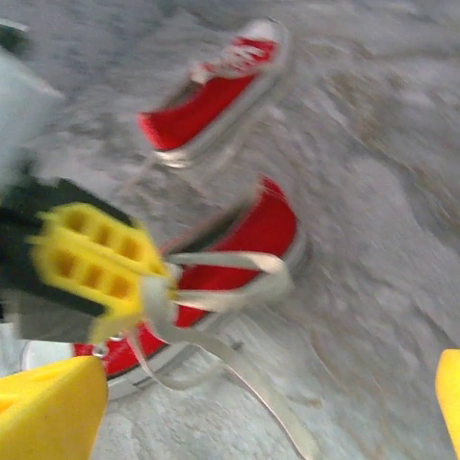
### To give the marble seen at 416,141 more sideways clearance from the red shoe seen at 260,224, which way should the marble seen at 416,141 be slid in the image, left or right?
Right

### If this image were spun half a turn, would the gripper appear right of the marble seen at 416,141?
Yes

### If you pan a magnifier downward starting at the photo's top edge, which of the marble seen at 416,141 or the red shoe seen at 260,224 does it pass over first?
The marble

